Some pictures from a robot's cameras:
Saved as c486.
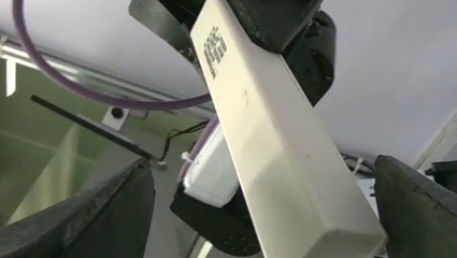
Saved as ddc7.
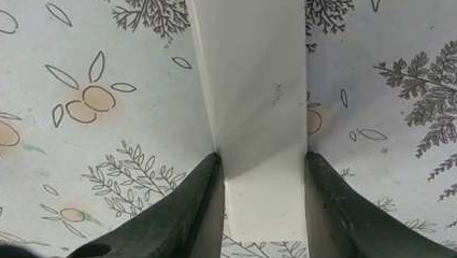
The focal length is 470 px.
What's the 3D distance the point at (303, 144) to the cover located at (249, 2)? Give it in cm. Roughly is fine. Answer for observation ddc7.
Around 5 cm.
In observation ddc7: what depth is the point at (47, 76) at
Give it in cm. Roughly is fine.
13 cm, roughly.
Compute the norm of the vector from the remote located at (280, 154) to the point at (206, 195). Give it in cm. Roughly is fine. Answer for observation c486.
roughly 39 cm
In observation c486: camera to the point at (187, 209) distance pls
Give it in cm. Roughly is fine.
Depth: 55 cm.
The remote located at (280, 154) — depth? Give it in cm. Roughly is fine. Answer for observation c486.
I'd say 14 cm.
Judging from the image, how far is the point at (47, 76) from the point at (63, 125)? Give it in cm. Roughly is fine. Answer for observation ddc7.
It's about 2 cm.
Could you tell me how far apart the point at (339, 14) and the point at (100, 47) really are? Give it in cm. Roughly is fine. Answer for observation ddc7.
I get 6 cm.
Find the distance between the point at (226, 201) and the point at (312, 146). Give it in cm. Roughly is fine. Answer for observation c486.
Approximately 39 cm.
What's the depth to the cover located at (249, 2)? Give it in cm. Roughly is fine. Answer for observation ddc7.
That's 11 cm.
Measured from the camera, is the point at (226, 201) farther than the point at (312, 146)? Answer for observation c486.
Yes
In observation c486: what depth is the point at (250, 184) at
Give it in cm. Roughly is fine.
Depth: 16 cm.
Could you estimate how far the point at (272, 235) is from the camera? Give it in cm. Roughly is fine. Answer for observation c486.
14 cm from the camera.
